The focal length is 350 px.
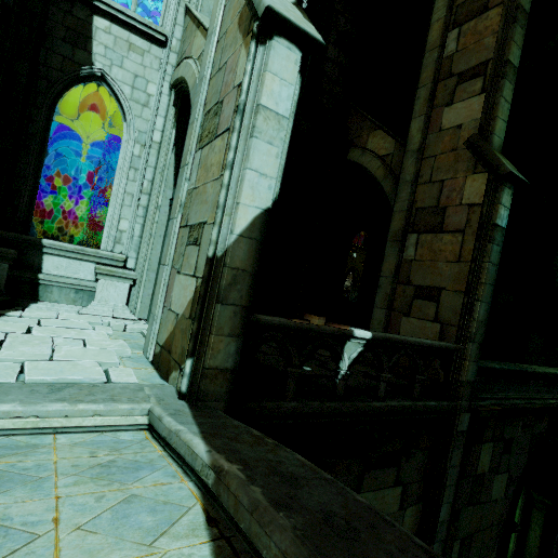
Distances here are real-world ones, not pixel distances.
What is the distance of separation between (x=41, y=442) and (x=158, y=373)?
84.7 inches

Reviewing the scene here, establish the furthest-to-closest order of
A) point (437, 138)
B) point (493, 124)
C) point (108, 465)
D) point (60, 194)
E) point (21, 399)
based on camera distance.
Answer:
1. point (60, 194)
2. point (437, 138)
3. point (493, 124)
4. point (21, 399)
5. point (108, 465)

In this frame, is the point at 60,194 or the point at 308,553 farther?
the point at 60,194

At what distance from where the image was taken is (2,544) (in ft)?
5.91

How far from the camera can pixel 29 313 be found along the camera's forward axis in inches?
285

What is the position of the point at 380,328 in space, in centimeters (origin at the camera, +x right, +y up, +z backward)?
(266, -131, -924)

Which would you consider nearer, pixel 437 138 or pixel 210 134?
pixel 210 134

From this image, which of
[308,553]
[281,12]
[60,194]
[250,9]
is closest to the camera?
[308,553]

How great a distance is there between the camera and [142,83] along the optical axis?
919cm

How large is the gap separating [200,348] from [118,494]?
2064mm

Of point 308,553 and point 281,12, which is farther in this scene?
point 281,12

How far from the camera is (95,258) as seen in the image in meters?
8.70

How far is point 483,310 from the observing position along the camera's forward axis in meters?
7.57

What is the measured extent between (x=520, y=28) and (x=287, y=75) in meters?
7.06

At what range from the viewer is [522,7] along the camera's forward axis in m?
8.02

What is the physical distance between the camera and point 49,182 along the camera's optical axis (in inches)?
589

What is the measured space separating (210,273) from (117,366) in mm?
2186

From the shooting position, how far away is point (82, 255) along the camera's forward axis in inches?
336

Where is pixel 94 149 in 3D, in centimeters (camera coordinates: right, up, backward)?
(-854, 596, -1577)

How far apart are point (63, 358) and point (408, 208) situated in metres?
8.38

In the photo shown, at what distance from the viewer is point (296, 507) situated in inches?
78.9

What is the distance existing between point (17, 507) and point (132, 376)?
2.68 metres

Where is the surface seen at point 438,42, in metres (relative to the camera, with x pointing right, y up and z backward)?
(4.20, 6.25, -9.36)
